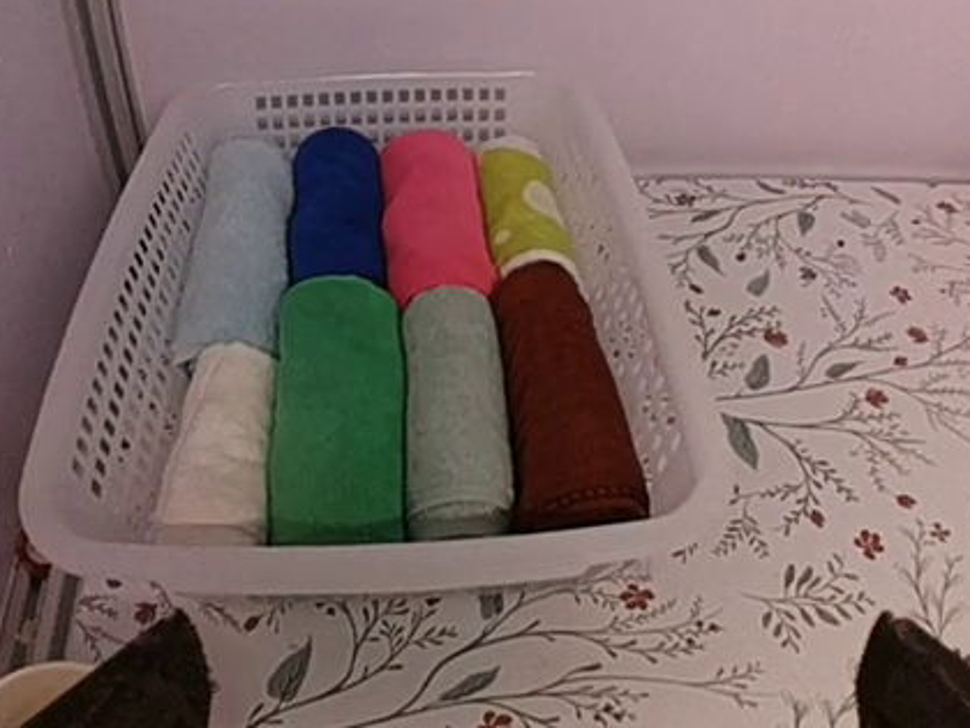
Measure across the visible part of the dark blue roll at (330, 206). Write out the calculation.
Real size ≈ 4.9 cm
Endpoints: (296, 206), (382, 206)
Apparent size = 382 − 296 = 86 px
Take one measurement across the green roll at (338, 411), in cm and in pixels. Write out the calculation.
Real size ≈ 5.6 cm
Endpoints: (275, 411), (403, 411)
Apparent size = 403 − 275 = 128 px
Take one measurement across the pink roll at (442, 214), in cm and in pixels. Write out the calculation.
Real size ≈ 5.4 cm
Endpoints: (385, 222), (481, 209)
Apparent size = √((481 − 385)² + (222 − 209)²) = 97 px
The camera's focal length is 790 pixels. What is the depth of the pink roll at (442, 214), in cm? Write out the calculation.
Depth = focal length × real size ÷ apparent size = 790 × 5.4 ÷ 97 = 44.0 cm
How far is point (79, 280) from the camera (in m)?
0.479
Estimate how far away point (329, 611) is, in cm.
32.5
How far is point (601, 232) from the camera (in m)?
0.412
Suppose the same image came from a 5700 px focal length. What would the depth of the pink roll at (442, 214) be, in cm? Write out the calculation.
Depth = focal length × real size ÷ apparent size = 5700 × 5.4 ÷ 97 = 317.3 cm
